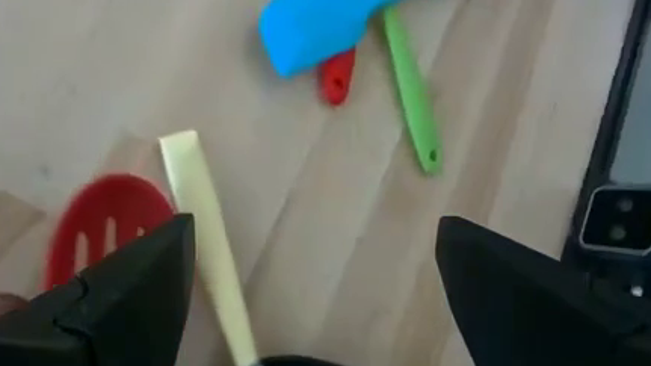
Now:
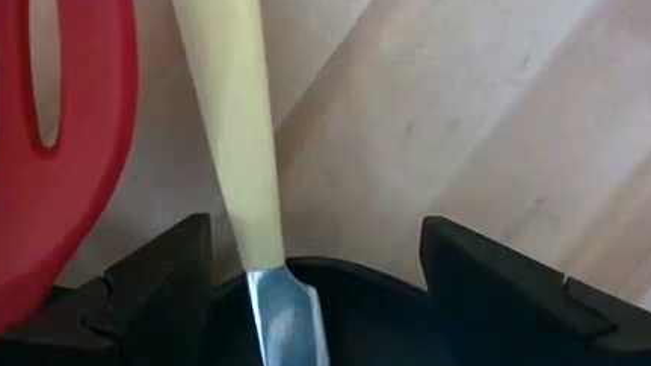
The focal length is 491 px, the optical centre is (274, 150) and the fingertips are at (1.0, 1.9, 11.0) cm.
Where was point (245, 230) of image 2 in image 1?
[234, 342]
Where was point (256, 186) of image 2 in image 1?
[235, 312]
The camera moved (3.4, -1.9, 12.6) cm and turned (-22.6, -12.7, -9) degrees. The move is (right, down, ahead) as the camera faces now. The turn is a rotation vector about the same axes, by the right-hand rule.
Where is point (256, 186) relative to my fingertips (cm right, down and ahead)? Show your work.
Match in image 1: (235, 312)
Lens distortion: small
With the camera's turn undone = (235, 312) rotated by (22.6, 12.7, 9) degrees = (336, 114)
Disparity in x = 336 - 256 = 80 px
Pixels from centre = 336 - 274 = 62 px
Depth = (focal length · move right - pixels from centre · move ahead) / disparity = (491 · 3.4 - 62 · 12.6) / 80 = (1669.4 - 781.2) / 80 = 888.2 / 80 = 11.1 cm
Right of the camera = (x - centre x) · depth / focal length = (256 - 274) · 11.1 / 491 = -0.4 cm
Down from the camera = (y - centre y) · depth / focal length = (186 - 150) · 11.1 / 491 = 0.8 cm
From the fingertips = (right, down, depth) - fingertips = (-0.4, 0.8, 11.1) - (1.0, 1.9, 11.0) = (-1.4, -1.1, 0.1) cm
Between the fingers? yes
